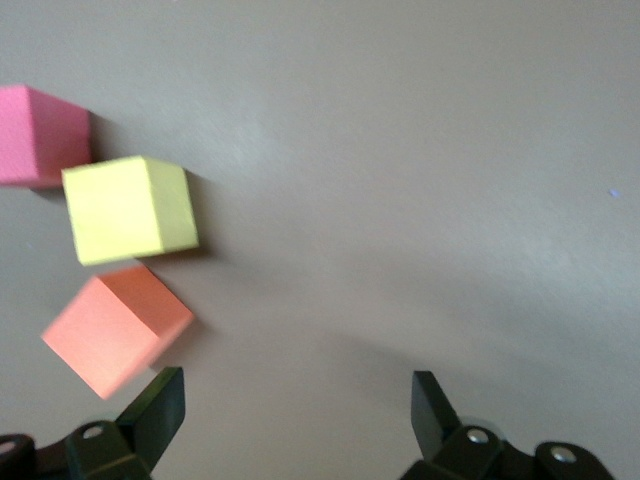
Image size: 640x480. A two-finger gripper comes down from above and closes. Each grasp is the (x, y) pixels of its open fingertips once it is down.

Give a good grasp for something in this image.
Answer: [[122, 151], [149, 270]]

